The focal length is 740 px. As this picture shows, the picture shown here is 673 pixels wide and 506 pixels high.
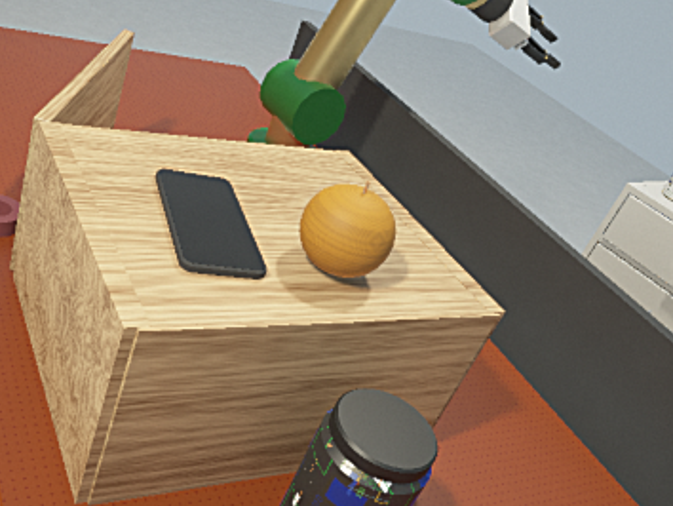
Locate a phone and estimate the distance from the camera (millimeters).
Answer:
(208, 225), 572 millimeters

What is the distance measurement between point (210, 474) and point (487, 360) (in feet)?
1.414

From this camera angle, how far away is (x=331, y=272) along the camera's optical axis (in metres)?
0.578

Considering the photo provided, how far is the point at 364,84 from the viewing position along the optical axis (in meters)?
1.339

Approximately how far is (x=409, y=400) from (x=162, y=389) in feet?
0.806

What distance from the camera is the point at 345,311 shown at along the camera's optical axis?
0.558 m

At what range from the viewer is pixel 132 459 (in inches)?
20.65

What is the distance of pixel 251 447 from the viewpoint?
587 millimetres

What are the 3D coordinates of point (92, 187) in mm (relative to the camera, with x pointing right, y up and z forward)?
(-193, 52, 572)

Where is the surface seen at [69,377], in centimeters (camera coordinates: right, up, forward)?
(-20.3, -9.5, 54.6)

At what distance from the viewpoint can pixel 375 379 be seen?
0.611 metres

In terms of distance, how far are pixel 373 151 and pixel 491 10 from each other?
0.293m

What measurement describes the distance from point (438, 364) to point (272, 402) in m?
0.157

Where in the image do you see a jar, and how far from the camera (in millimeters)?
[354,486], 502 millimeters

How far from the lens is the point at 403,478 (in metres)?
0.501

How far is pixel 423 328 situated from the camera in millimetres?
598
